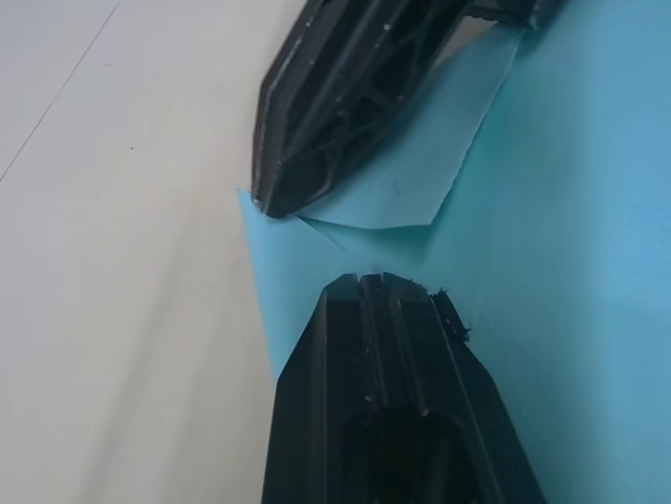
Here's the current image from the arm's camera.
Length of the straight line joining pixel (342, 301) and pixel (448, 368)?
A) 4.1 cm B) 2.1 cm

B

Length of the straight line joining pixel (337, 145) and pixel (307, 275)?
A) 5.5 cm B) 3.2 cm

B

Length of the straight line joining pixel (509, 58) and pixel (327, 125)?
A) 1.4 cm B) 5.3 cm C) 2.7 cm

B

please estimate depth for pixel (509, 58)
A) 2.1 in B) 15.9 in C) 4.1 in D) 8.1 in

C

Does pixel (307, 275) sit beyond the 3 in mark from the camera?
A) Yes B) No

A

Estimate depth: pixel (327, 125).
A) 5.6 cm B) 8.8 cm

B

